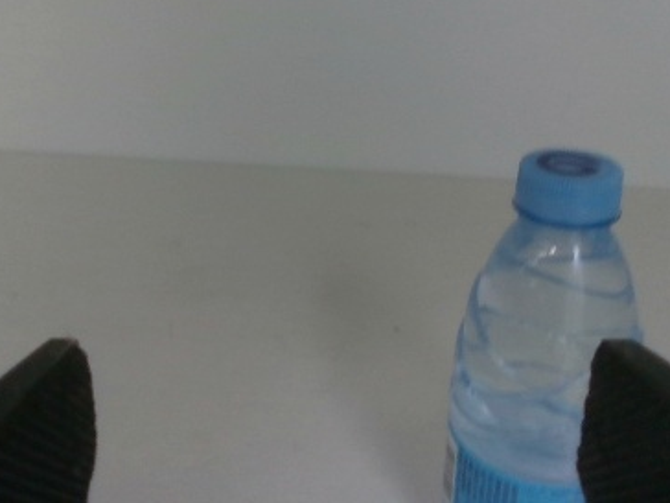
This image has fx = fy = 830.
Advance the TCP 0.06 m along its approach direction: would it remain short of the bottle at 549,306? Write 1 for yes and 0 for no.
1

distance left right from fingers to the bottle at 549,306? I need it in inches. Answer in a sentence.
With respect to the gripper tips, the lateral displacement of the bottle at 549,306 is 2.7 in to the right.

